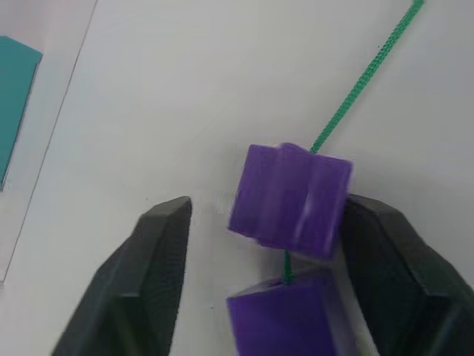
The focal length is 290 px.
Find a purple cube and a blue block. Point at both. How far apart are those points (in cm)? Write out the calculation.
Purple cube: at (292, 194), depth: about 8.2 cm
Blue block: at (20, 59), depth: about 15.5 cm
Difference across the image: about 14.9 cm
Depth difference = 15.5 - 8.2 = 7.3 cm
Straight-line distance = sqrt(difference across the image^2 + depth difference^2) = sqrt(14.9^2 + 7.3^2) = 16.6 cm
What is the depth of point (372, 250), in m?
0.070
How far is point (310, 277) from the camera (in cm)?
8.1
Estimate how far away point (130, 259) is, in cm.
6.3
